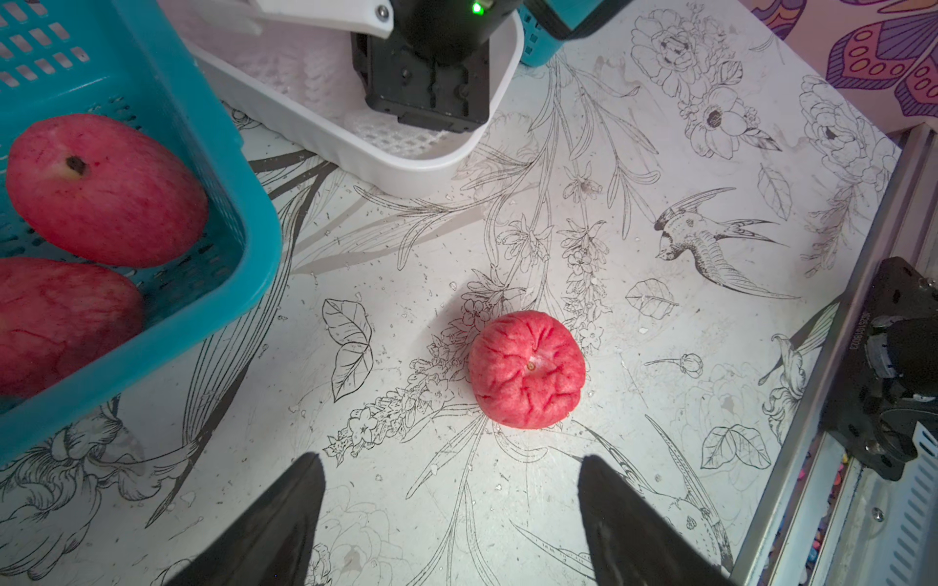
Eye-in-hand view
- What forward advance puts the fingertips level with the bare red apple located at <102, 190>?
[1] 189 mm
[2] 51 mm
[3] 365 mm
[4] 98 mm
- [4]
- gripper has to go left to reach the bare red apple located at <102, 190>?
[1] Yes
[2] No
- [1]
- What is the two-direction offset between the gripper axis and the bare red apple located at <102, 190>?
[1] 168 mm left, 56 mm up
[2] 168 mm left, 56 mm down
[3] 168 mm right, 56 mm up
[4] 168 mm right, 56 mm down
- [1]
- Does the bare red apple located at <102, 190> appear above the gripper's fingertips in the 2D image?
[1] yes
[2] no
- [1]
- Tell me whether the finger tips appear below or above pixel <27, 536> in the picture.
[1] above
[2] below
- [1]
